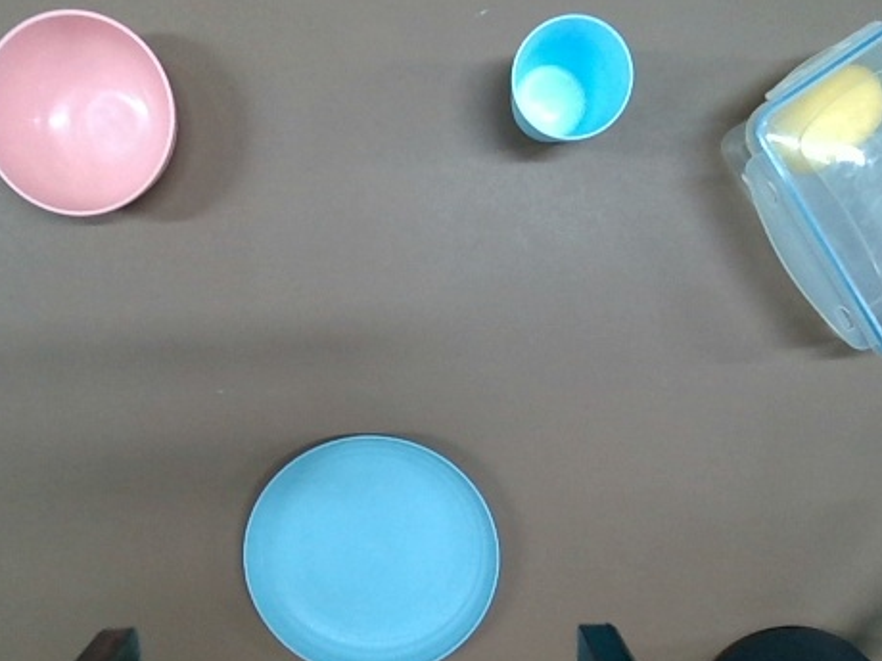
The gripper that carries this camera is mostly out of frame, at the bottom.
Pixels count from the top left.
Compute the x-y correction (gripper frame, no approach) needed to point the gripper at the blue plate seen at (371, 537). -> 18 millimetres left and 127 millimetres down.
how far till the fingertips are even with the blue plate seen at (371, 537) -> 420 millimetres.
